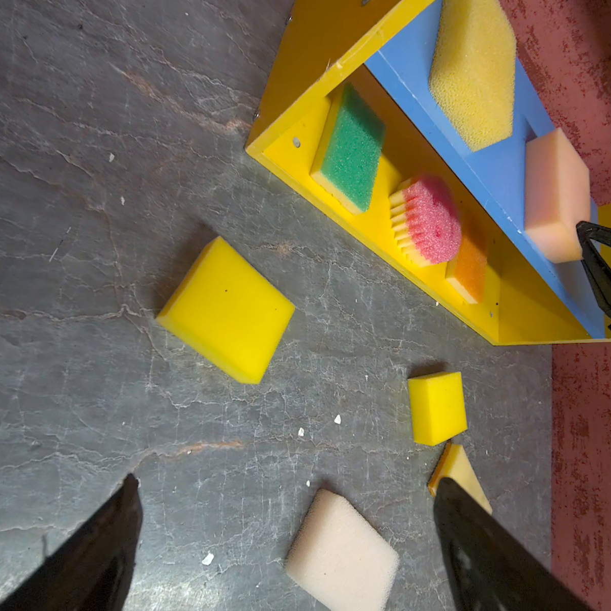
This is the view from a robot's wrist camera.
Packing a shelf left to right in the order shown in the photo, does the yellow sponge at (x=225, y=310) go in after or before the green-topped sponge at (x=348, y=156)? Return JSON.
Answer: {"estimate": "before"}
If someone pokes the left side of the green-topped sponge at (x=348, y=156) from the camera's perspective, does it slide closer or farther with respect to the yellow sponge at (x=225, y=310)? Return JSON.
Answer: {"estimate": "farther"}
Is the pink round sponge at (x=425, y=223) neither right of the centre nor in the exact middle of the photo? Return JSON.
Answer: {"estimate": "no"}
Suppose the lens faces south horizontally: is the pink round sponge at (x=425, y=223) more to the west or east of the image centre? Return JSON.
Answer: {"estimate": "west"}
